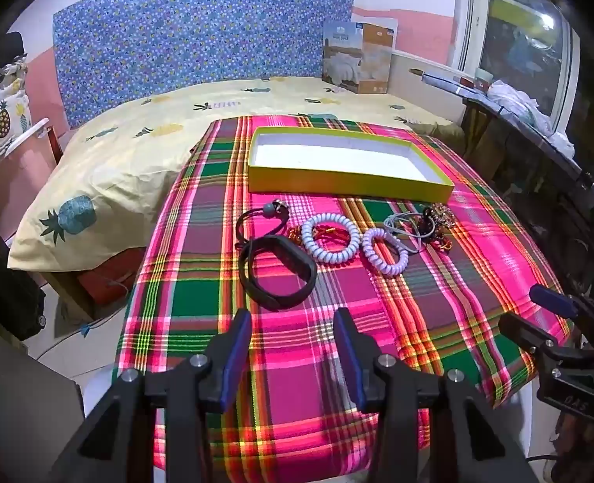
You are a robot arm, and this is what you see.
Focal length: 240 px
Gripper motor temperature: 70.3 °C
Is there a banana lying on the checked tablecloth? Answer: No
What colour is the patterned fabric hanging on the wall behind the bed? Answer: Blue
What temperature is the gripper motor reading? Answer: The gripper motor is reading 70.3 °C.
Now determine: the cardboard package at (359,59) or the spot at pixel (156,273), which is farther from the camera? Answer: The cardboard package at (359,59)
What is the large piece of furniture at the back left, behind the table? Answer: A bed
